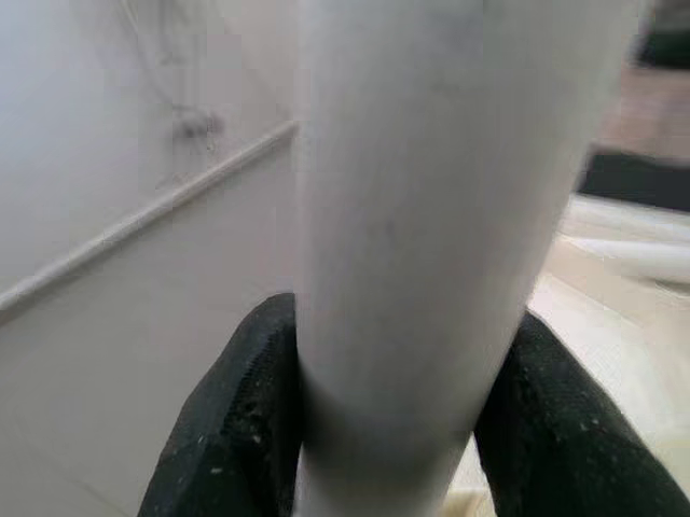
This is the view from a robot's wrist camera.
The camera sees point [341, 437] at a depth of 7cm.
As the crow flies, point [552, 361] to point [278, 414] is 4cm.
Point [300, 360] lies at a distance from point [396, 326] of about 2cm.
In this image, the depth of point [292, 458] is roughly 7cm.
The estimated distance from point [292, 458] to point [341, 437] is 1cm.
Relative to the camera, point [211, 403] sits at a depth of 6cm.
